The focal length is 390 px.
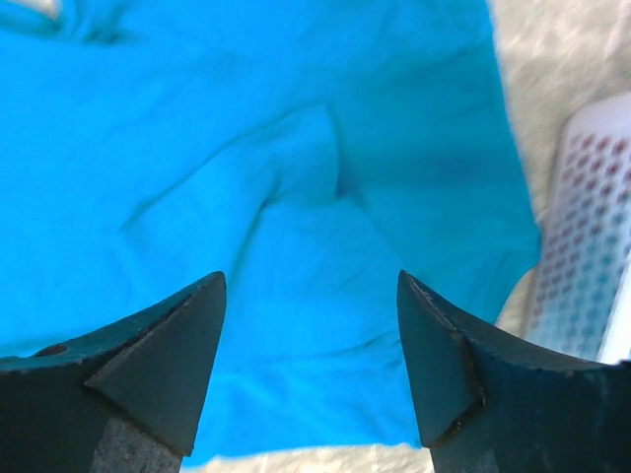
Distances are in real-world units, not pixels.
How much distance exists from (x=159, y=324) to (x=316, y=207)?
0.493ft

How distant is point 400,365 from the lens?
0.286 m

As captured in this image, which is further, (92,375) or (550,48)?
(550,48)

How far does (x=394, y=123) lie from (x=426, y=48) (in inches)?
1.70

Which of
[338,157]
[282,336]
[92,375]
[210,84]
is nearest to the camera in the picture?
[92,375]

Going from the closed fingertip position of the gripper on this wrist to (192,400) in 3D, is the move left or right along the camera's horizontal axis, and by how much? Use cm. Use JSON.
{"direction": "left", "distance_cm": 3.3}

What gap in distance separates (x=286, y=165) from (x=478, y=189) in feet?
0.404

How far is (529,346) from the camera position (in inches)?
3.17

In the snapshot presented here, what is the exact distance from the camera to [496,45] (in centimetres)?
22.0

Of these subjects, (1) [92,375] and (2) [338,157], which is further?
(2) [338,157]

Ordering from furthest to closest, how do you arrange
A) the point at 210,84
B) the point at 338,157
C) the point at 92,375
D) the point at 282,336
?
the point at 282,336, the point at 338,157, the point at 210,84, the point at 92,375

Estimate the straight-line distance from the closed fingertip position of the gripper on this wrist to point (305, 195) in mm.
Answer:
91

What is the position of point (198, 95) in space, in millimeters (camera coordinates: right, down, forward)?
(-65, -73, 202)

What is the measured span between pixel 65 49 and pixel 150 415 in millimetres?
184

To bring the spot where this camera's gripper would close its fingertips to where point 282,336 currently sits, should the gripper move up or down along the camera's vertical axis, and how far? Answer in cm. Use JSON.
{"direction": "down", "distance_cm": 5.0}

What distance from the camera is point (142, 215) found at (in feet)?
0.717

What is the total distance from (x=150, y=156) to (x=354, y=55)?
0.123m

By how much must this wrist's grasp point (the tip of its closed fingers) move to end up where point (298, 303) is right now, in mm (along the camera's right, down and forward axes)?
(-11, 26, 105)

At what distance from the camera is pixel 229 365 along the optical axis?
26.1 centimetres

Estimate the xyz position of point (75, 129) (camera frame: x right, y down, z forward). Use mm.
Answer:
(-128, -54, 198)

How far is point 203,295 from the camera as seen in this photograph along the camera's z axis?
123 mm

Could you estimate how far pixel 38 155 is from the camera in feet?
0.653

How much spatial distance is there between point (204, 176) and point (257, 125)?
4.1 cm

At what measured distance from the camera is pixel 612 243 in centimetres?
18.6

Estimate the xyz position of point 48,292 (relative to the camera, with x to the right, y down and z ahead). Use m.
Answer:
(-0.161, 0.034, 0.224)

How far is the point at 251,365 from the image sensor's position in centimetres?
26.4

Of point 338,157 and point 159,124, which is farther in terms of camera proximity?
point 338,157
